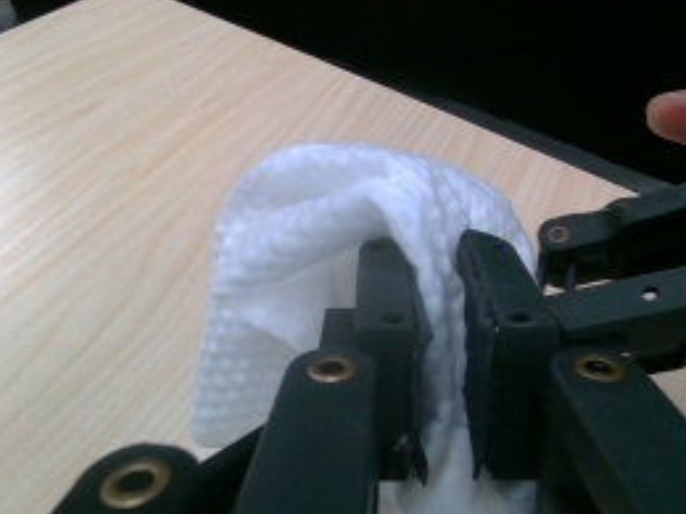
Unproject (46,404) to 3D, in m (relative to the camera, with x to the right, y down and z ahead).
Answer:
(-0.127, 0.063, 0.254)

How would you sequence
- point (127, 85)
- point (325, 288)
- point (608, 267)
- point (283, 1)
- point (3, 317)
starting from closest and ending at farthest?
1. point (325, 288)
2. point (608, 267)
3. point (3, 317)
4. point (127, 85)
5. point (283, 1)

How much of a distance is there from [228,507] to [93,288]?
25.5 cm

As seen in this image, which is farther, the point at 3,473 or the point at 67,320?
the point at 67,320

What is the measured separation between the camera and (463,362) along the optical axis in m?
0.09

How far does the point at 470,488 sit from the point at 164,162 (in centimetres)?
31.7

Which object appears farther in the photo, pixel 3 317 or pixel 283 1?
pixel 283 1

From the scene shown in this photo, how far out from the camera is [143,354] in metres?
0.28

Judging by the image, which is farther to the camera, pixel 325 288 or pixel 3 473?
pixel 3 473

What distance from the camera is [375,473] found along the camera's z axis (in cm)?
6.1

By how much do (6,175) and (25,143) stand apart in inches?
1.14

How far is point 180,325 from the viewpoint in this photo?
28.6cm

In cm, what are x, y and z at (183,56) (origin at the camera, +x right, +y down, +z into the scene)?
(-12.1, -15.3, 43.9)

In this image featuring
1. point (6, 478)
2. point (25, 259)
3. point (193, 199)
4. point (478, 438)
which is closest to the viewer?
point (478, 438)

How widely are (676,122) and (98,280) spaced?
0.875 ft

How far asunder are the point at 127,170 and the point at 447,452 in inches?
12.28

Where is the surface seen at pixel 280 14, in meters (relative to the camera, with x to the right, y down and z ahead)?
(-0.105, -0.418, 0.981)

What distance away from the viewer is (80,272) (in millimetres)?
301

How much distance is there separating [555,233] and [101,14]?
17.62 inches

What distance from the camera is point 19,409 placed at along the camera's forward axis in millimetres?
252

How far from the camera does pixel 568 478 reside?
0.225ft

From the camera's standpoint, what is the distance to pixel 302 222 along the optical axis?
0.10m

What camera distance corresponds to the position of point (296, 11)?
95.6 cm
